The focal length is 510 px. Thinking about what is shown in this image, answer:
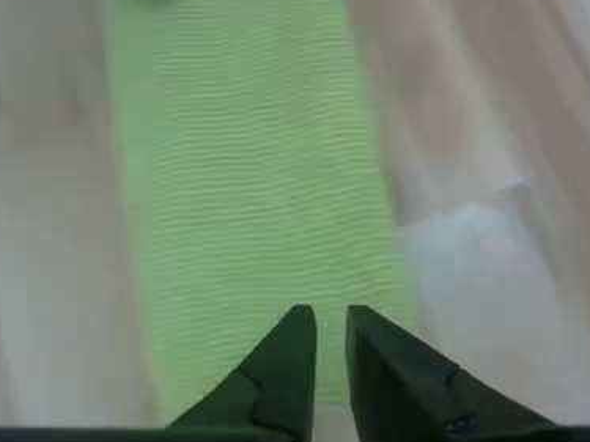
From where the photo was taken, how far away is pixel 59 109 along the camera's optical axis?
0.607 ft

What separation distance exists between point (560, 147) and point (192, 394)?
141 millimetres

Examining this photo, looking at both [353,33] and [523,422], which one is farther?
[353,33]

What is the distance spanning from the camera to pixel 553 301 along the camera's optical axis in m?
0.156

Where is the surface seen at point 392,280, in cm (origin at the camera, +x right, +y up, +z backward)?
(3.0, -1.9, -16.0)

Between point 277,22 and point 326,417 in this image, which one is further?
point 277,22

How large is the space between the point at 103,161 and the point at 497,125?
13.5cm

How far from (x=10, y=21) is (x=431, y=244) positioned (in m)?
0.178

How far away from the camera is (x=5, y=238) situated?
176 millimetres

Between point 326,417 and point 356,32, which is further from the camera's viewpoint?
point 356,32

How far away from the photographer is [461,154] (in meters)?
0.168

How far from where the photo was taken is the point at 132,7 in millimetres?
187

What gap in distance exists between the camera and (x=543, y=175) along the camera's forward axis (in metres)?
0.165

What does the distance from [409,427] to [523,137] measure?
0.414 ft

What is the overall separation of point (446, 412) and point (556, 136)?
0.133m

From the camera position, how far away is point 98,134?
0.181m

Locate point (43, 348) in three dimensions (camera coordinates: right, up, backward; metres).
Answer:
(-0.084, -0.043, -0.167)

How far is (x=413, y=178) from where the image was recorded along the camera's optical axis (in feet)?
0.551

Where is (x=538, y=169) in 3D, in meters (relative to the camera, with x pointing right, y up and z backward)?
(0.078, 0.016, -0.165)

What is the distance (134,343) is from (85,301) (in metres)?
0.023

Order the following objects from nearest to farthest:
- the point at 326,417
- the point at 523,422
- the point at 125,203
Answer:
the point at 523,422 → the point at 326,417 → the point at 125,203

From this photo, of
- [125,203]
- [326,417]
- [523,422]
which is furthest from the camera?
[125,203]

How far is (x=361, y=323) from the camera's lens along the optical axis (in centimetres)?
9.6
